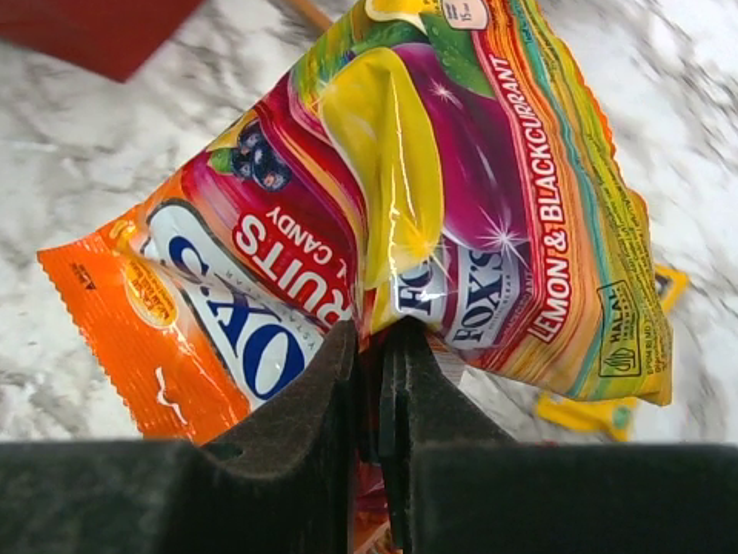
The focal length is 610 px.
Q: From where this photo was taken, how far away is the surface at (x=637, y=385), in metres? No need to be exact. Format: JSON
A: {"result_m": 0.15}
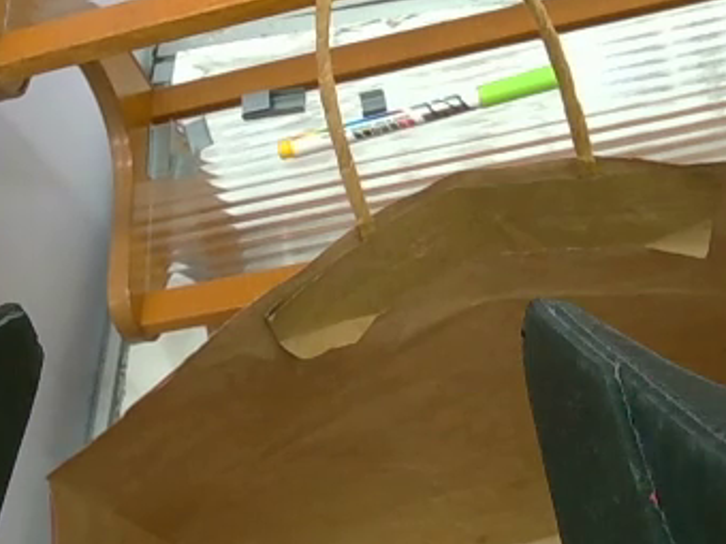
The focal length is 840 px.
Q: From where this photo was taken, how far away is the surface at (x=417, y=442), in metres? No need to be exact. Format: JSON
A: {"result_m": 0.38}
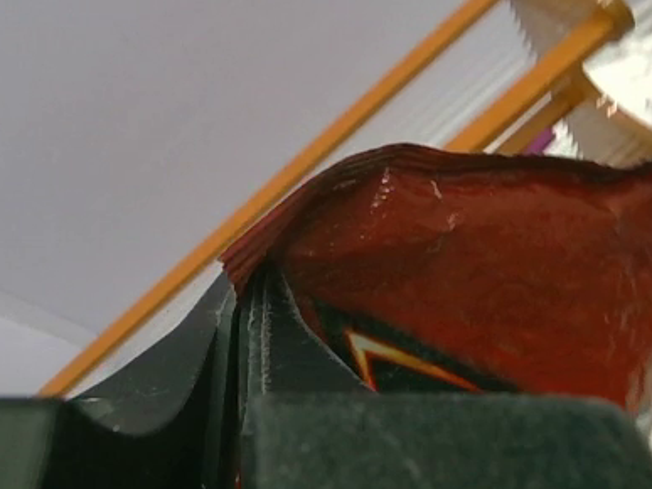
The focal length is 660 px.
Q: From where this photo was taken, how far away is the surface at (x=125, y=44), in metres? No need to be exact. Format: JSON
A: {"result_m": 0.55}
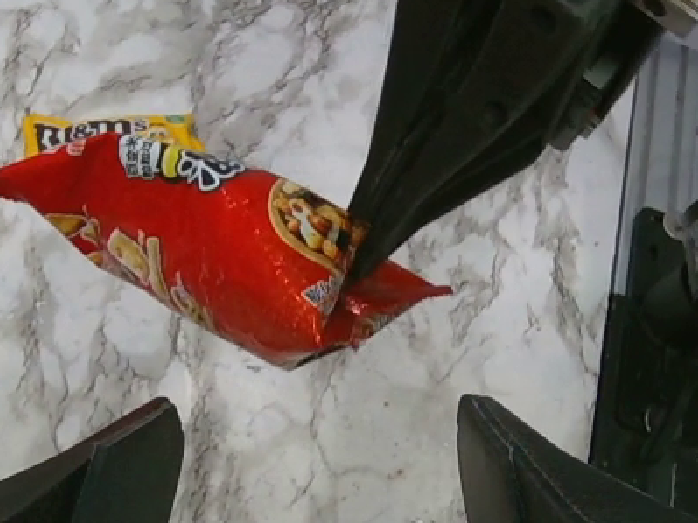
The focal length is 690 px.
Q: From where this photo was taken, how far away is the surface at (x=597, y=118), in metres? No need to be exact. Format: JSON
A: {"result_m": 0.23}
